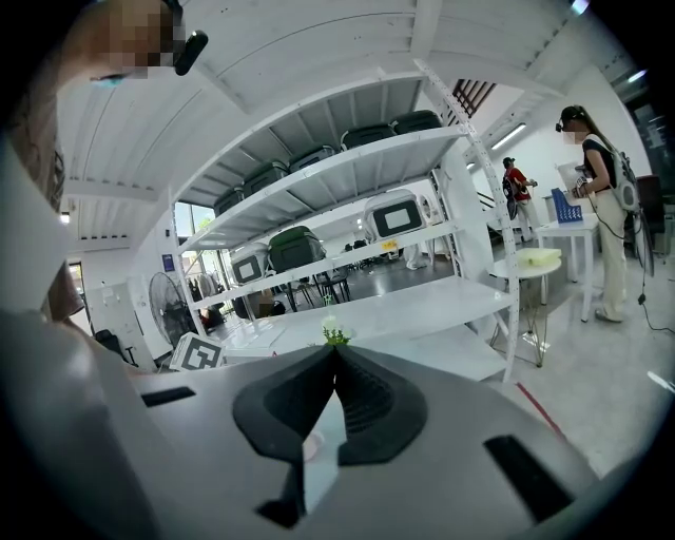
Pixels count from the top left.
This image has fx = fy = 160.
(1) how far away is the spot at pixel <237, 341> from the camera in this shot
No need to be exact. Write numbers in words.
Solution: one hundred centimetres
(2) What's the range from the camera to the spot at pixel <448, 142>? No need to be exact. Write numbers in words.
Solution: fifty-nine centimetres
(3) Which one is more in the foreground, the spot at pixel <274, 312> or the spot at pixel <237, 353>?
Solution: the spot at pixel <237, 353>
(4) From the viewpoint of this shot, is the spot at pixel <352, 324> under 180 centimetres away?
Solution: yes
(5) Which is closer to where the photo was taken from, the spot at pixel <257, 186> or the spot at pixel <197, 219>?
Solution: the spot at pixel <257, 186>
